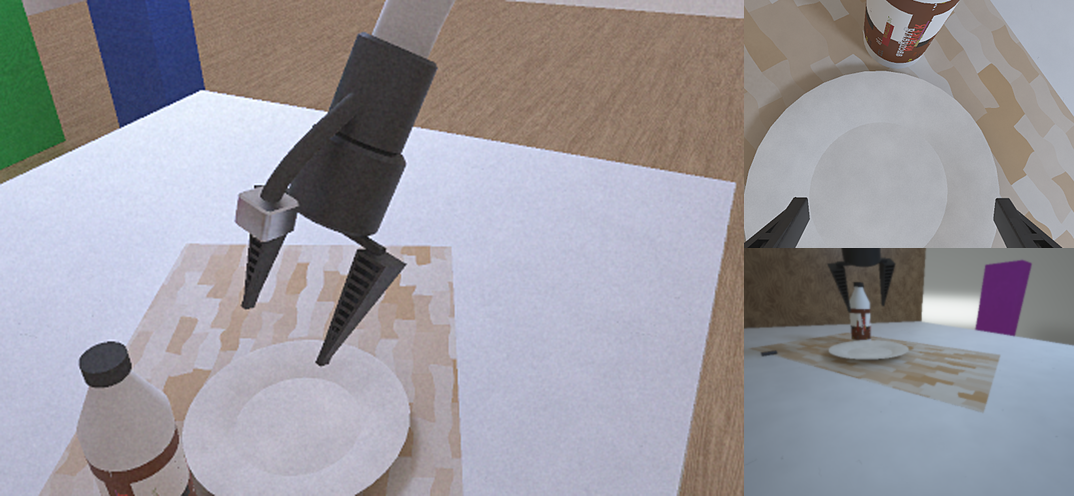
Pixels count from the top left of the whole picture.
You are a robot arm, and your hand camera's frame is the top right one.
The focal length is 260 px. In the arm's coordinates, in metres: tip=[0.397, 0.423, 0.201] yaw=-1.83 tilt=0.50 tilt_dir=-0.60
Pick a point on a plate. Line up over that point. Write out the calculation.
Plate: pixel (878, 174)
Where the gripper would land: (877, 184)
Error right in the picture ≈ 0.000 m
Error up in the picture ≈ 0.008 m
Picture right, in the arm's axes = (cos(yaw), sin(yaw)) = (cos(-1.83), sin(-1.83)) = (-0.256, -0.967)
Picture up, in the arm's axes = (-sin(yaw), cos(yaw)) = (0.967, -0.256)
Move = error right × picture right + error up × picture up = 0.000 × (-0.256, -0.967) + 0.008 × (0.967, -0.256) = (0.008, -0.002) m
New position = tip + move = (0.397, 0.423) + (0.008, -0.002) = (0.405, 0.421) m
Distance to move = √(0.008² + (-0.002)²) = 0.008 m
Lined up already (within 0.02 m)? 0.008 < 0.02, so yes
